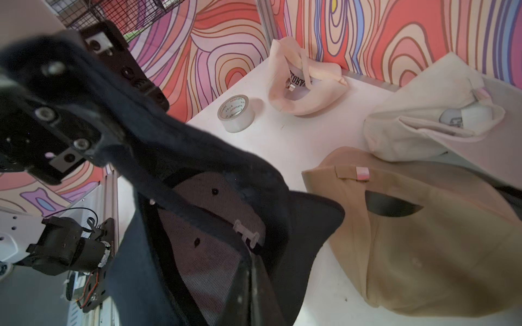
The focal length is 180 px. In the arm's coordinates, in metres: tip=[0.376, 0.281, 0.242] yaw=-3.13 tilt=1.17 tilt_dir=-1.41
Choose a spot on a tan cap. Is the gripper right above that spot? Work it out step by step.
Tan cap: at (435, 262)
Going straight down, the gripper lands at: (303, 301)
Gap right in the picture ≈ 0.151 m
Gap up in the picture ≈ 0.028 m
Picture right, in the arm's axes = (cos(yaw), sin(yaw)) = (cos(-3.13), sin(-3.13)) = (-1.000, -0.012)
Picture up, in the arm's axes = (-sin(yaw), cos(yaw)) = (0.012, -1.000)
Move = gap right * picture right + gap up * picture up = 0.151 * (-1.000, -0.012) + 0.028 * (0.012, -1.000) = (-0.151, -0.030) m
Target = tip + move = (0.376, 0.281) + (-0.151, -0.030) = (0.225, 0.251) m
Length of the move = sqrt((-0.151)^2 + (-0.030)^2) = 0.154 m
Lined up (within 0.02 m)? 0.154 >= 0.02, so no
